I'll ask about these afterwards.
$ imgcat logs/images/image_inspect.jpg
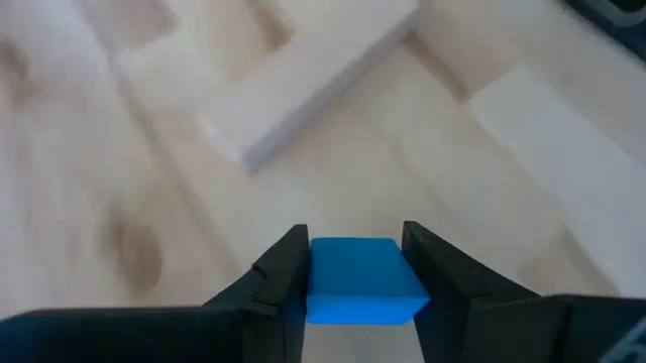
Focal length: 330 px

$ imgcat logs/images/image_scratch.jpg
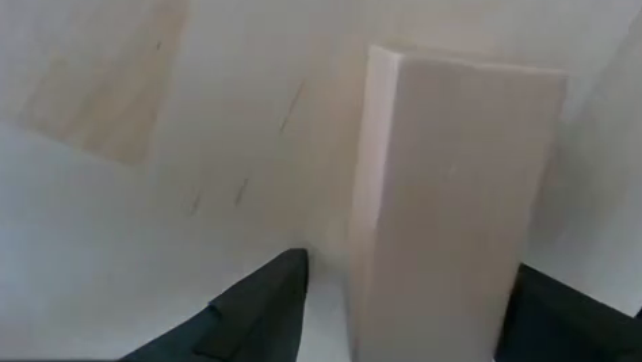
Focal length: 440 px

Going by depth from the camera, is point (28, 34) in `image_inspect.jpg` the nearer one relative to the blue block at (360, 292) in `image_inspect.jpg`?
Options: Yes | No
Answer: No
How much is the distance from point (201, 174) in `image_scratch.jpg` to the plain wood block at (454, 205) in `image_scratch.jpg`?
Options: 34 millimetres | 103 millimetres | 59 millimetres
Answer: 59 millimetres
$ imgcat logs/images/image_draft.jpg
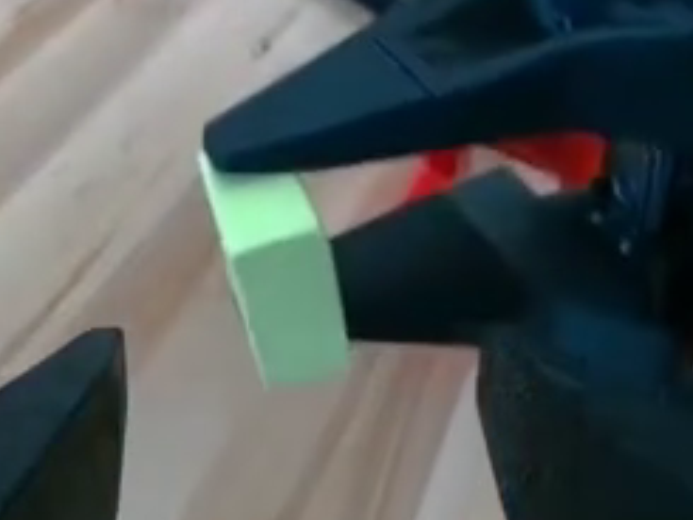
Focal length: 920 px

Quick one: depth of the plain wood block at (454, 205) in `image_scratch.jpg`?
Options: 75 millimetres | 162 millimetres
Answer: 75 millimetres
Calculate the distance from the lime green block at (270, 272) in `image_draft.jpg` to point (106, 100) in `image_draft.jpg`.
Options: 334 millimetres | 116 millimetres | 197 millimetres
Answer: 334 millimetres
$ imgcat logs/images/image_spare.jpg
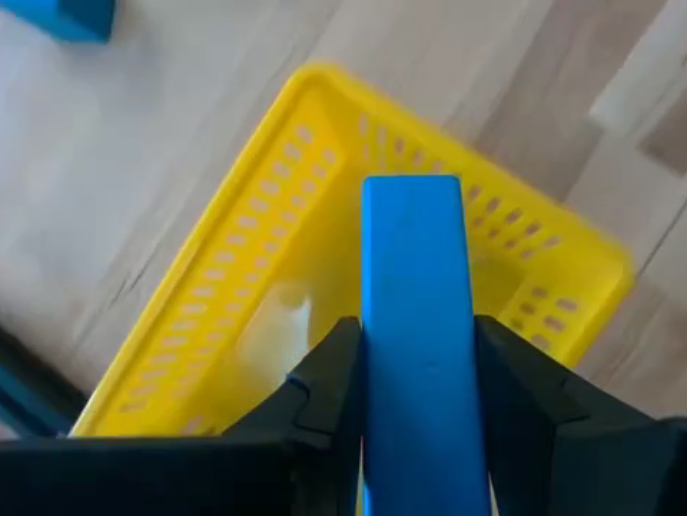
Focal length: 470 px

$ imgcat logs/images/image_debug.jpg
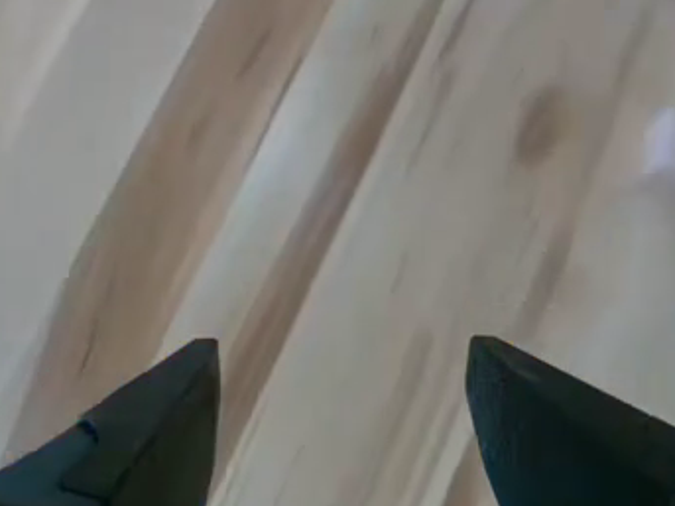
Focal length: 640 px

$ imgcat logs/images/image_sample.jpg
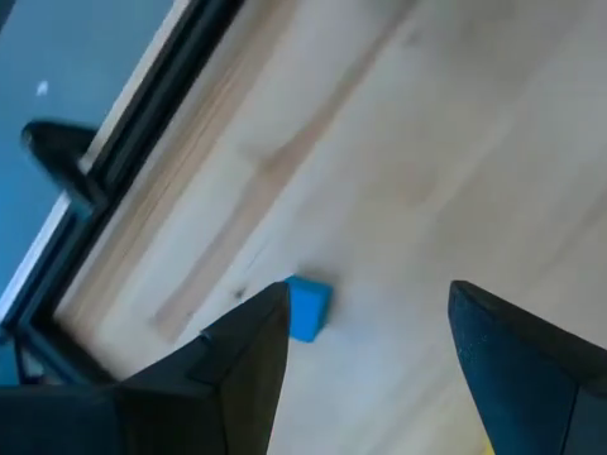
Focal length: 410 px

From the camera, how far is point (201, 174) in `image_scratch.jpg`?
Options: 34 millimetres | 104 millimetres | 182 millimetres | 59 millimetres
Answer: 104 millimetres
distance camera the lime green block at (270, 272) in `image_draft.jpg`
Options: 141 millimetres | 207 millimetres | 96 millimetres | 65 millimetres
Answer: 141 millimetres
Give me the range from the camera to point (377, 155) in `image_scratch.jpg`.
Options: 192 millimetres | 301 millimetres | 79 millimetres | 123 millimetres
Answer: 79 millimetres
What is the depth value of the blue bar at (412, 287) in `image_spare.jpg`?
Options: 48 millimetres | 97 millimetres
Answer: 97 millimetres
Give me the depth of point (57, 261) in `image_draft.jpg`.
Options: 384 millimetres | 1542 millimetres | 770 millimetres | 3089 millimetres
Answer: 384 millimetres
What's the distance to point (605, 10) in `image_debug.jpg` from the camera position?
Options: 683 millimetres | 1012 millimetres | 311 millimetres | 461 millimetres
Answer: 311 millimetres
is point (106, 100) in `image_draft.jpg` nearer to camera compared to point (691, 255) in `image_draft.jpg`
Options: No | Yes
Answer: No
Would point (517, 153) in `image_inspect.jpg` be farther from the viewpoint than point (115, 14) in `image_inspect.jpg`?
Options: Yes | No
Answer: No
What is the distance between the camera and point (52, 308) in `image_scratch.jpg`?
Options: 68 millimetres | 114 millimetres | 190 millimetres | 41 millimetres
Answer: 114 millimetres
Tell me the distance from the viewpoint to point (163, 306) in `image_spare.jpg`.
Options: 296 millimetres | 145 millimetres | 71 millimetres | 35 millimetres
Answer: 145 millimetres
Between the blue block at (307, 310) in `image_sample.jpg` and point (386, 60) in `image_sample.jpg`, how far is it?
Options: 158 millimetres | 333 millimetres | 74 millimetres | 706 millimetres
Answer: 158 millimetres
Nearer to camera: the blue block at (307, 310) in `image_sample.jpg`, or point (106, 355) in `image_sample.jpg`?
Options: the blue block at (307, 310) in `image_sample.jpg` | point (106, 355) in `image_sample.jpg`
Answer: the blue block at (307, 310) in `image_sample.jpg`
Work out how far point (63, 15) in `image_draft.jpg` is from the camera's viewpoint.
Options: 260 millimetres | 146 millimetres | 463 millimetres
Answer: 463 millimetres
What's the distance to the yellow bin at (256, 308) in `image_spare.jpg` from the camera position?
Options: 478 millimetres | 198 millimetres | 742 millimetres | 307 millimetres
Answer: 198 millimetres
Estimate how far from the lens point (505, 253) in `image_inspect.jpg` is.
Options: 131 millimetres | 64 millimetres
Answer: 131 millimetres
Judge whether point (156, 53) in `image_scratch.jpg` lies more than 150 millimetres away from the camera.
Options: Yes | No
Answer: No
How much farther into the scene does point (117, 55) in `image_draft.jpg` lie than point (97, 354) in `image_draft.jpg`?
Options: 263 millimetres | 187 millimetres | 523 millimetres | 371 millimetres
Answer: 371 millimetres
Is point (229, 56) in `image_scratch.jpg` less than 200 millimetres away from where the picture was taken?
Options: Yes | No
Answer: Yes
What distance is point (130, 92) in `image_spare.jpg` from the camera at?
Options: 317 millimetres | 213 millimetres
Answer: 213 millimetres
